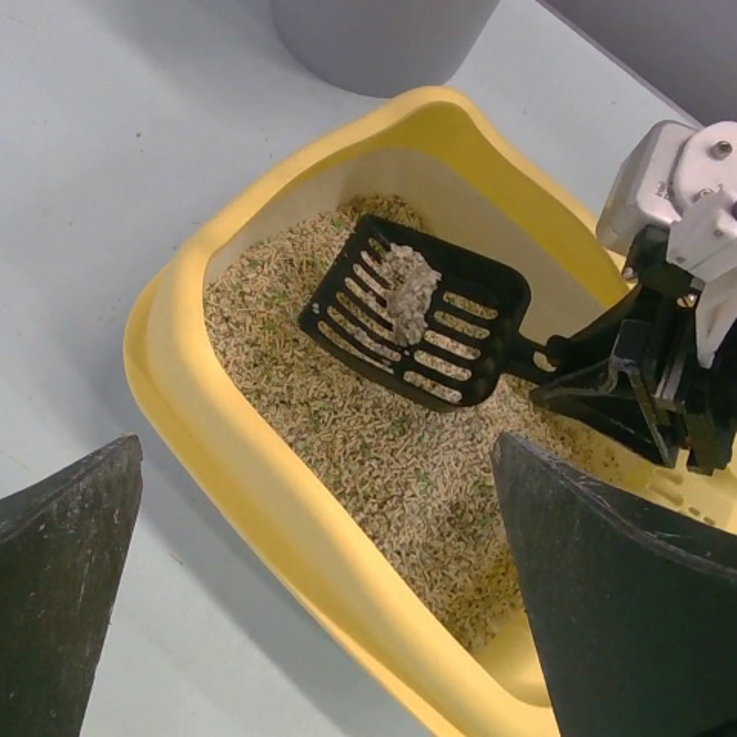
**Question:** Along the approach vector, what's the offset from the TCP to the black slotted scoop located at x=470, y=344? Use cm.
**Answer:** 15.3

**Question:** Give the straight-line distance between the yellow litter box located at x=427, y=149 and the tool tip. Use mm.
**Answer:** 298

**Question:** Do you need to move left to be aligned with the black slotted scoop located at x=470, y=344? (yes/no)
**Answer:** No

